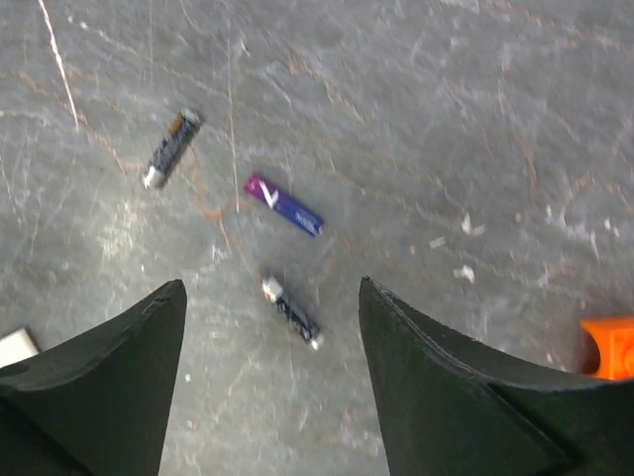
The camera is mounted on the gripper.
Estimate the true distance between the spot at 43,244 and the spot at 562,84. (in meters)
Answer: From the spot at 43,244 to the spot at 562,84 it is 0.273 m.
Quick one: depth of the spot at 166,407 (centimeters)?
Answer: The z-distance from the camera to the spot at 166,407 is 11.9 cm.
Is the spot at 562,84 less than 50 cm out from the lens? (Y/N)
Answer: Y
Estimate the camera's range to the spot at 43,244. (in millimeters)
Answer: The spot at 43,244 appears at a camera distance of 206 mm.
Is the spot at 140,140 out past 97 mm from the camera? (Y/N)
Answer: Y
